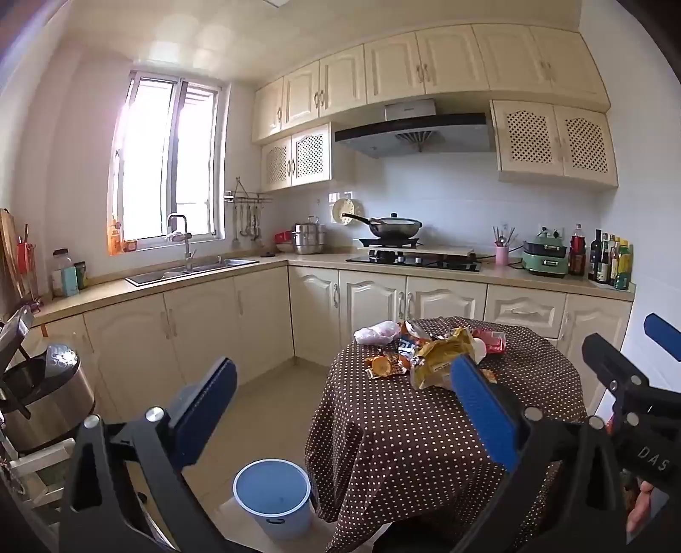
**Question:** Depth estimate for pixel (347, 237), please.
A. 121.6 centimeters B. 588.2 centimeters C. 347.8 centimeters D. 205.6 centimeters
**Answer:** D

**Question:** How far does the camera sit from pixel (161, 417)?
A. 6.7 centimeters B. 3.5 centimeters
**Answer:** A

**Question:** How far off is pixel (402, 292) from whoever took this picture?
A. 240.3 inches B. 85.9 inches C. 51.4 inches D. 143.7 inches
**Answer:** C

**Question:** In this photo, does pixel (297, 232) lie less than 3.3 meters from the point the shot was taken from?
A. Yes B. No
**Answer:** A

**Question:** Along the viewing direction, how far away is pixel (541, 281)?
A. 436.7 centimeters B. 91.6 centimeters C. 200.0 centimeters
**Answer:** B

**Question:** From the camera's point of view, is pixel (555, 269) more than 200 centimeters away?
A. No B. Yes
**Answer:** A

